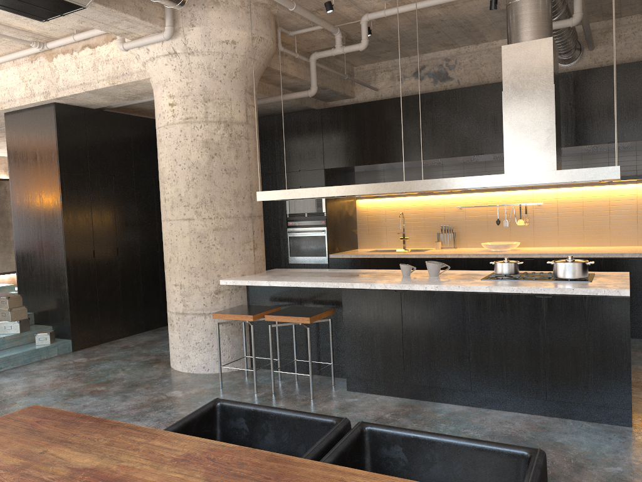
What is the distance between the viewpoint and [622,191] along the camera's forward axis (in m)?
7.02

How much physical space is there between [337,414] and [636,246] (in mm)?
4760

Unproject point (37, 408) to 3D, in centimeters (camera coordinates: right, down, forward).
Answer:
(-126, 74, 247)

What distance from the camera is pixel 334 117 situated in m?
7.76

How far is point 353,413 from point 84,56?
477cm

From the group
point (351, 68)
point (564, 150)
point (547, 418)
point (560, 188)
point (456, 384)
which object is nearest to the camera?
point (547, 418)

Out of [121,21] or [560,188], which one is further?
[560,188]

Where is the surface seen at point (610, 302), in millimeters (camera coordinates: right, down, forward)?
(1979, 417, 3796)

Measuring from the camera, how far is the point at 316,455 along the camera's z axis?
1.99m

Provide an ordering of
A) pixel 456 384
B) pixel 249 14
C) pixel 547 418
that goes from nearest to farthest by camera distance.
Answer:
pixel 547 418 < pixel 456 384 < pixel 249 14

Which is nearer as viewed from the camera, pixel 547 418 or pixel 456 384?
pixel 547 418

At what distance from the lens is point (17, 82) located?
6731mm

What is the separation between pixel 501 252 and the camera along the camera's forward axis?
7.00 m

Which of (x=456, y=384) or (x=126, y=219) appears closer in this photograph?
(x=456, y=384)

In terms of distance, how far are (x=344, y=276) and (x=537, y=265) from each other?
272cm

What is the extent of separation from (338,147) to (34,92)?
3852mm

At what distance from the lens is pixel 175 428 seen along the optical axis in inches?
90.2

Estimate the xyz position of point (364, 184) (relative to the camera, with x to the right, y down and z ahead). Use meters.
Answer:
(0.38, -0.49, 4.86)

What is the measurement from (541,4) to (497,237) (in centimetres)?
407

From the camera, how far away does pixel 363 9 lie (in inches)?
244

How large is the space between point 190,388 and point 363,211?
4.46 metres

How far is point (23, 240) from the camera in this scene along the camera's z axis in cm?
710

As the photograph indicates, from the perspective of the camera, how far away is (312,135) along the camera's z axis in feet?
26.1
